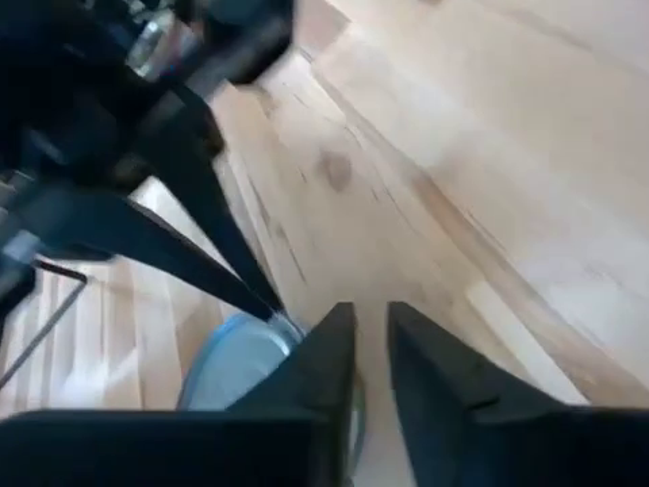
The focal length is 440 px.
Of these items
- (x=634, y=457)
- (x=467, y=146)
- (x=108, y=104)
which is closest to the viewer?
(x=634, y=457)

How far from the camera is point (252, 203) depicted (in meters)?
0.29

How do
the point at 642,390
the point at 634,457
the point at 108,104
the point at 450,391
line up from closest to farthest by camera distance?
the point at 634,457 < the point at 450,391 < the point at 642,390 < the point at 108,104

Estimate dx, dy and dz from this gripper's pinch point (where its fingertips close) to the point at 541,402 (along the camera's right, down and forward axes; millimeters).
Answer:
(17, 2, -50)

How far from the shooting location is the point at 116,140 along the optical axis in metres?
0.15

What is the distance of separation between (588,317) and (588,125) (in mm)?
72

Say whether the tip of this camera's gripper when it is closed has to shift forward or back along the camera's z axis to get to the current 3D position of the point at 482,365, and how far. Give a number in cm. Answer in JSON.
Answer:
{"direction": "back", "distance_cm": 3.9}

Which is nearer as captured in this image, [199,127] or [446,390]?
[446,390]

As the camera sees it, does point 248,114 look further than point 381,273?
Yes

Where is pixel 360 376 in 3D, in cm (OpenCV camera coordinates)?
(1.5, 5.6, 18.3)

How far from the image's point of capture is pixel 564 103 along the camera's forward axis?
0.17m

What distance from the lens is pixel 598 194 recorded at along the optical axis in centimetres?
14.7

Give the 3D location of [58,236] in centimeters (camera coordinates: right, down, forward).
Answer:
(-8.3, -0.2, 13.8)

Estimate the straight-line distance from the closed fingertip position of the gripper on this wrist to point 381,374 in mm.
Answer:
76

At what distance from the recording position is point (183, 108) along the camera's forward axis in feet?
0.47

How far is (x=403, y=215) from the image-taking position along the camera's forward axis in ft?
0.66

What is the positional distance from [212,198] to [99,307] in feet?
0.97

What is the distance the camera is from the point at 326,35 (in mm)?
309

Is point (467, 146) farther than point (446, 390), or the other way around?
point (467, 146)

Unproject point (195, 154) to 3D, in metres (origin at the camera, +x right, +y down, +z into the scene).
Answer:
(-0.043, -0.030, 0.148)

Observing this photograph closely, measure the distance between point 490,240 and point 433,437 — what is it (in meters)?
0.11

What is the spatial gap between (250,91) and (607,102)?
26.6 centimetres

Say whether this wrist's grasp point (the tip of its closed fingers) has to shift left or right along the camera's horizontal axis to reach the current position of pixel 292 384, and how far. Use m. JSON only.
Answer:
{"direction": "left", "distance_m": 0.018}

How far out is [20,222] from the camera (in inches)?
5.55

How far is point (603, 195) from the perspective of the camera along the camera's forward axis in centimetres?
14.6

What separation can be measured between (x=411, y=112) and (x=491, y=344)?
0.12m

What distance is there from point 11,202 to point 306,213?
140mm
